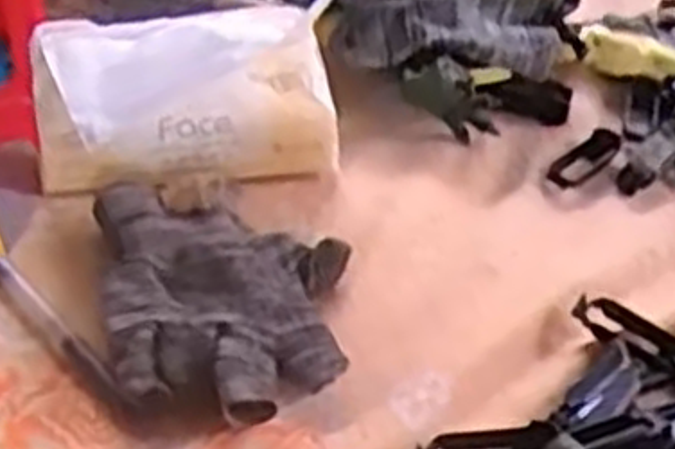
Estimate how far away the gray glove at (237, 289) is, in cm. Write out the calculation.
Endpoints: (102, 273), (343, 273)
Physical span ≈ 10.0 cm
Apparent span = 343 - 102 = 241 px
Focal length ≈ 1160 px
Depth = focal length · physical span / apparent span = 1160 · 10.0 / 241 = 48.1 cm
